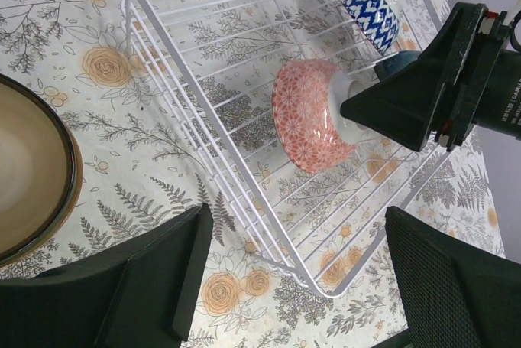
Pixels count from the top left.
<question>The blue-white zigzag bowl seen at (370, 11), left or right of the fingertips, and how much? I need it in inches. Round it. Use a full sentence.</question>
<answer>Measured left/right from the fingertips, the blue-white zigzag bowl seen at (370, 11) sits 3 inches to the right.</answer>
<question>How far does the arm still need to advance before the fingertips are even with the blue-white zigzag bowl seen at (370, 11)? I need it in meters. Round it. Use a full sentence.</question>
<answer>To be level with the blue-white zigzag bowl seen at (370, 11), the gripper must still advance 0.32 meters.</answer>
